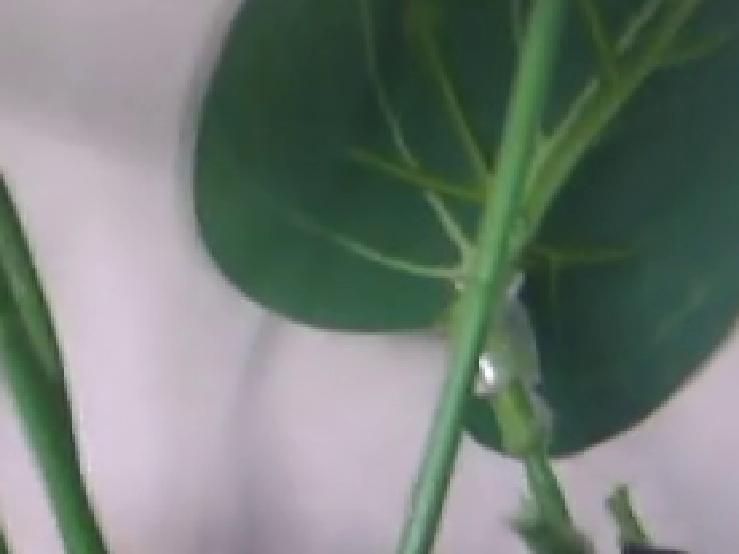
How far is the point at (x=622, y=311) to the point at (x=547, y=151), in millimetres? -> 25
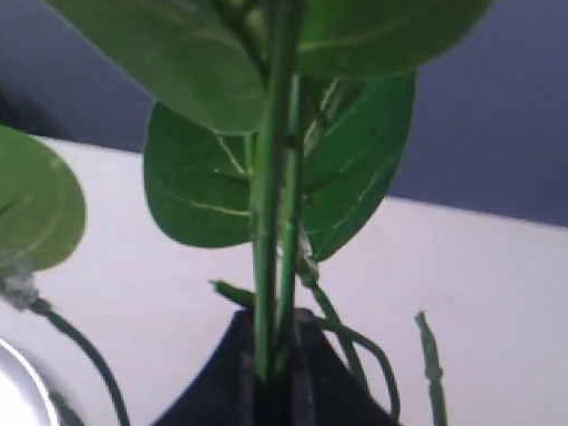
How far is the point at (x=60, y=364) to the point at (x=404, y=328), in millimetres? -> 244
